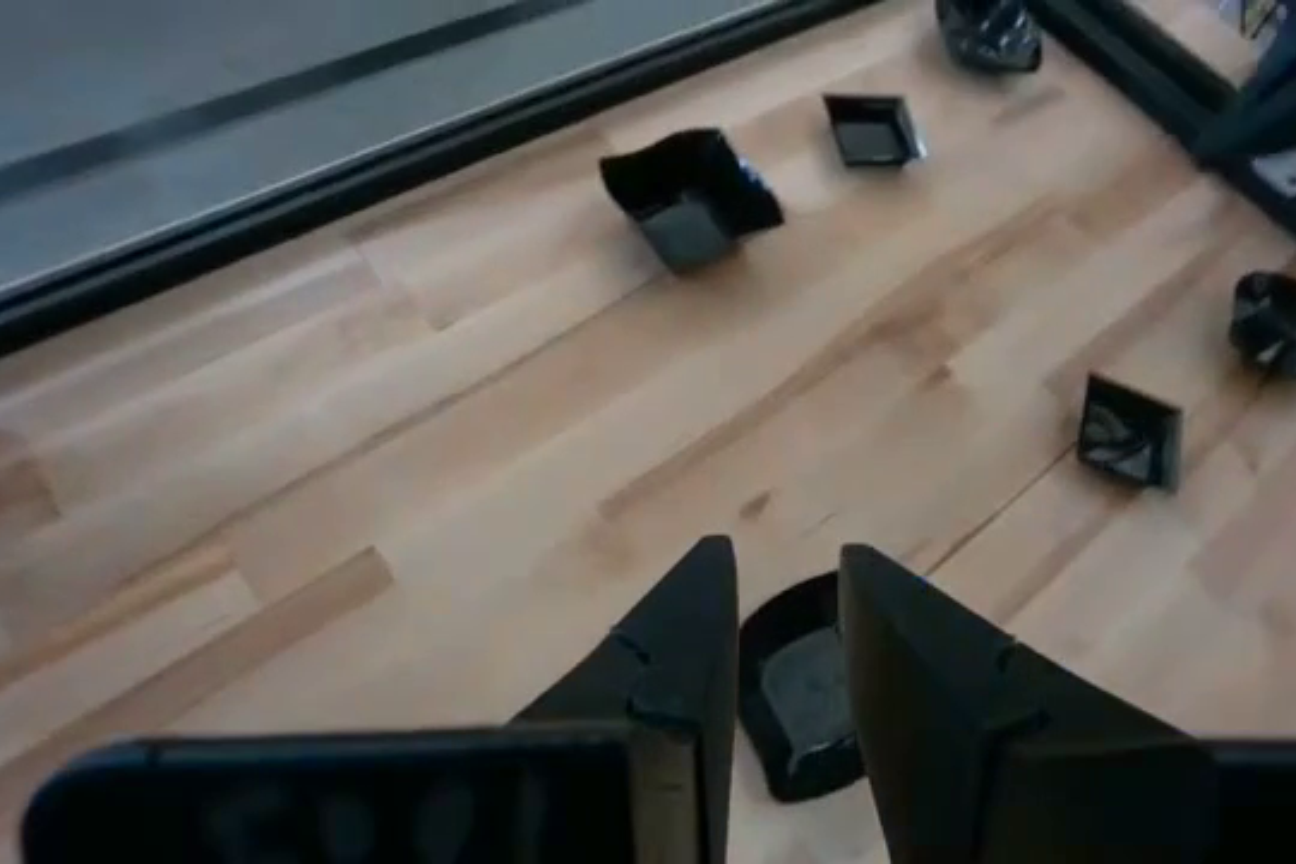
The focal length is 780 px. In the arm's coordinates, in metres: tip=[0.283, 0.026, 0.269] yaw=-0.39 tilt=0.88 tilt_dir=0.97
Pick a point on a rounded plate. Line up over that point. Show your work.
Rounded plate: at (790, 706)
Going straight down, the gripper lands at: (599, 775)
Error right in the image ≈ 0.084 m
Error up in the image ≈ 0.030 m
Image right, in the arm's axes = (cos(yaw), sin(yaw)) = (cos(-0.39), sin(-0.39)) = (0.925, -0.380)
Image up, in the arm's axes = (-sin(yaw), cos(yaw)) = (0.380, 0.925)
Move = error right * image right + error up * image up = 0.084 * (0.925, -0.380) + 0.030 * (0.380, 0.925) = (0.089, -0.004) m
Goal = tip + move = (0.283, 0.026) + (0.089, -0.004) = (0.372, 0.022) m
Distance to move = sqrt(0.089^2 + (-0.004)^2) = 0.089 m
Lined up already (within 0.02 m)? 0.089 >= 0.02, so no
